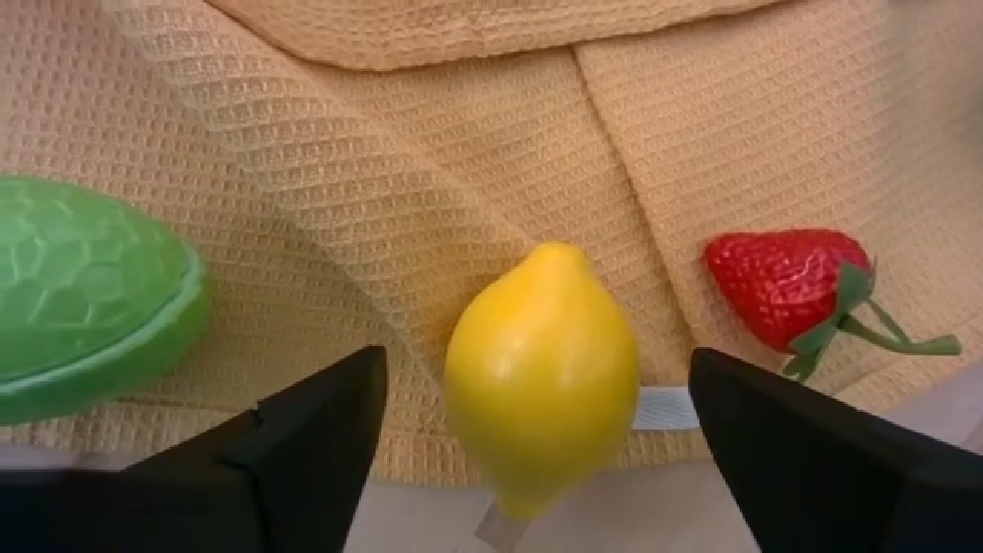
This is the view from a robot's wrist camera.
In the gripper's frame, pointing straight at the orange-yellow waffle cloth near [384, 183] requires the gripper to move up.
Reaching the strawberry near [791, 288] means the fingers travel 5.9 centimeters right, 1.4 centimeters up and 1.2 centimeters forward.
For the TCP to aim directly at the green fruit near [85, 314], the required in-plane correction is 8.2 centimeters left and 2.1 centimeters up.
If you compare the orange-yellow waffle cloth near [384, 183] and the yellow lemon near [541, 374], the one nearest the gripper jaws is the yellow lemon.
